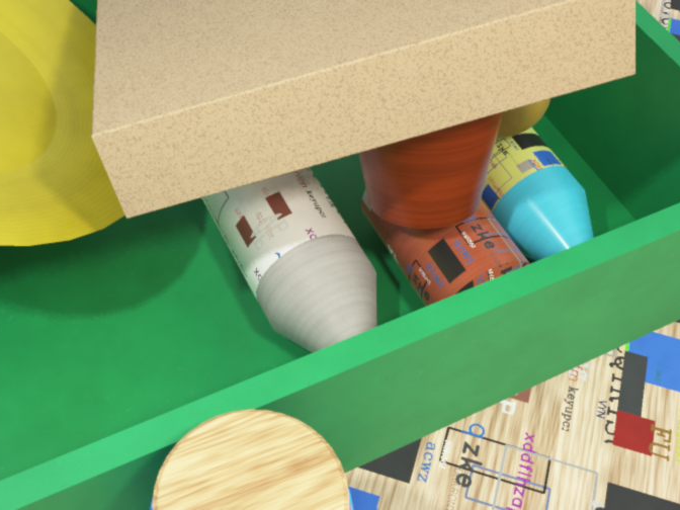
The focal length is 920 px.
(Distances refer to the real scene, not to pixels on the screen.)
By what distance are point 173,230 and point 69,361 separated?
10.9 centimetres

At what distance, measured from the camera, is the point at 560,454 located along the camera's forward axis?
1.670 feet

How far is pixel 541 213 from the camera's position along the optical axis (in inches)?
21.33

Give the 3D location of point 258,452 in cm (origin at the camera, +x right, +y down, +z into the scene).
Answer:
(-3.1, 7.5, 34.6)

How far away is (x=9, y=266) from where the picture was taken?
55.5 centimetres

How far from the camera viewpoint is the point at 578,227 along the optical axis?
1.778 feet

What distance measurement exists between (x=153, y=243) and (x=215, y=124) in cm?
21.1

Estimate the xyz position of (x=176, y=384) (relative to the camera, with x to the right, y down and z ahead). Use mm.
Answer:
(-92, 73, 515)

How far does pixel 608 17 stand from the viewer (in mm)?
384

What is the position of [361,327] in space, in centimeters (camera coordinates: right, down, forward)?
(1.2, 3.9, 48.9)

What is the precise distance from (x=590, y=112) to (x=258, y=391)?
13.39 inches

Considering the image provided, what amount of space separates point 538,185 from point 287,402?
23.3 cm

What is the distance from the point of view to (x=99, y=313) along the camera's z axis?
53.9 cm

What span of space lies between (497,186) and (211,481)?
0.953 feet

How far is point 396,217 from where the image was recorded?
1.601 feet

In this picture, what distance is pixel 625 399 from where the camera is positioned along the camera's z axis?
53.2 centimetres

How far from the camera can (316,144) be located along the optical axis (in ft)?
1.29
